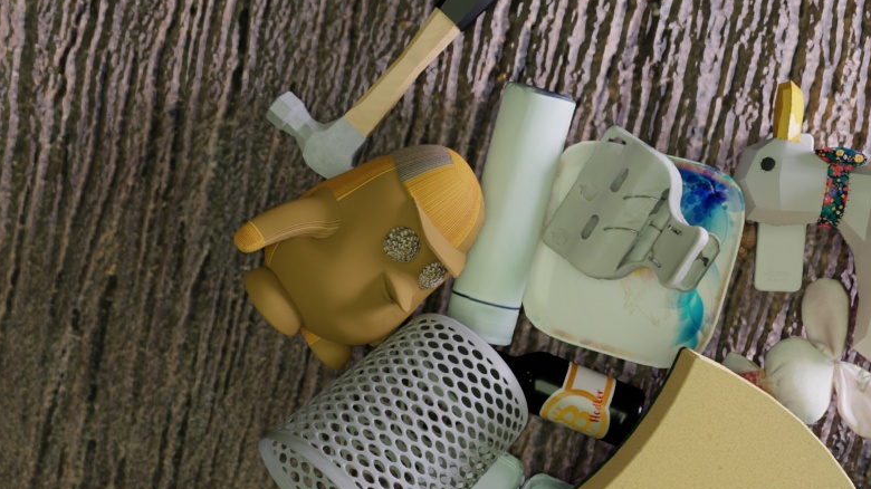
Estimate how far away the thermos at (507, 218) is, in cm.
92.8
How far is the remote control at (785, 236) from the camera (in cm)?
95.9
